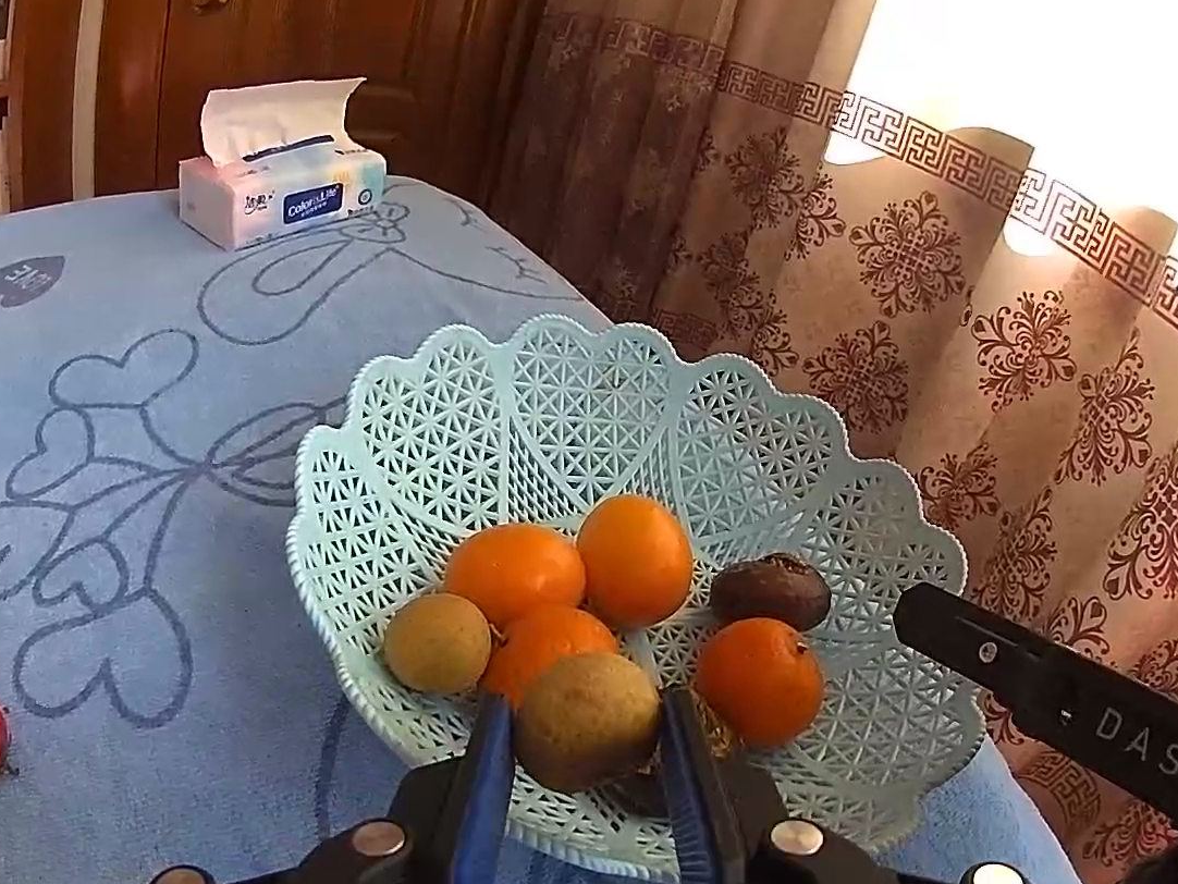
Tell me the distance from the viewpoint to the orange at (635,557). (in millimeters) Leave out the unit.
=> 202
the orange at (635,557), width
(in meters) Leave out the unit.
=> 0.033
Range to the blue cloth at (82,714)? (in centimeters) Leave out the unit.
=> 14.6
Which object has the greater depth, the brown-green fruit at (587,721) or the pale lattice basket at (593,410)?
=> pale lattice basket
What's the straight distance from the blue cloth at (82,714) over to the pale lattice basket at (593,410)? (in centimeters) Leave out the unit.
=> 21.5
